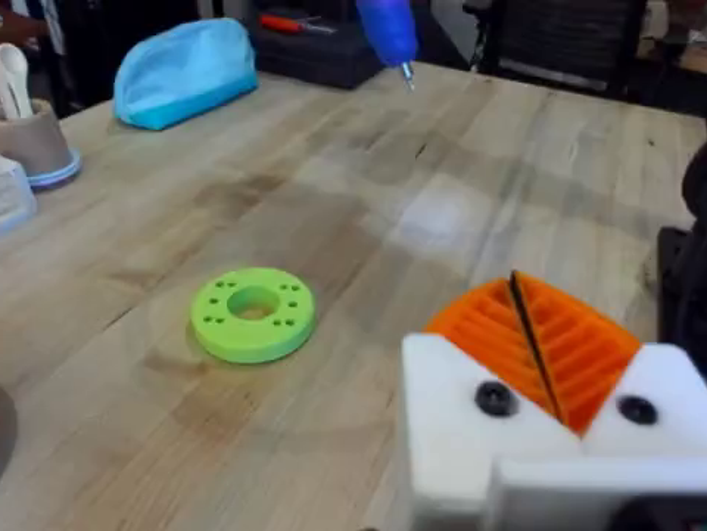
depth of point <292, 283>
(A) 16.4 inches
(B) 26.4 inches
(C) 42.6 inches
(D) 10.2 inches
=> (A)
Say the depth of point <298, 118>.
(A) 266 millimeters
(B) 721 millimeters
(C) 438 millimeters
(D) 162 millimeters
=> (B)
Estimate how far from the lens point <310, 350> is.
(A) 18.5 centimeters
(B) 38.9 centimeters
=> (B)
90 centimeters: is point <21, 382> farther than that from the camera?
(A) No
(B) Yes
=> (A)
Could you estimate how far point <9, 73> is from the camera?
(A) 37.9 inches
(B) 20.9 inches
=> (B)
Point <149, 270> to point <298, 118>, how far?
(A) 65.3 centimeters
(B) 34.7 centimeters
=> (B)
